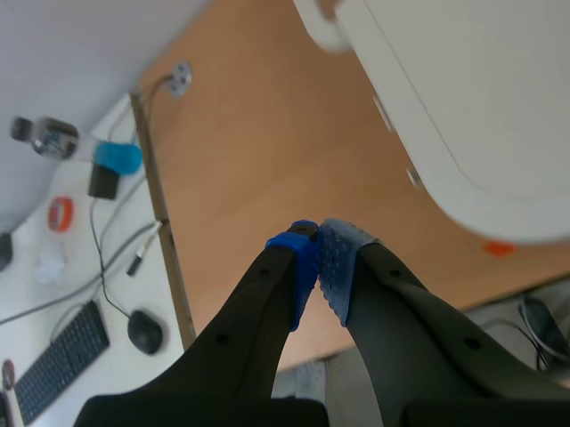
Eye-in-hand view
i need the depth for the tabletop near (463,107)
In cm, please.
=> 21 cm, roughly.
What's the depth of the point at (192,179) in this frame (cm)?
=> Roughly 66 cm.
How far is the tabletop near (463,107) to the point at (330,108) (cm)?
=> Estimated: 33 cm.
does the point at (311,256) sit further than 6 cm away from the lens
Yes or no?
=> Yes
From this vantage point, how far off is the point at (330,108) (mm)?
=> It's roughly 524 mm from the lens.
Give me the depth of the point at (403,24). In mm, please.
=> Depth: 234 mm.
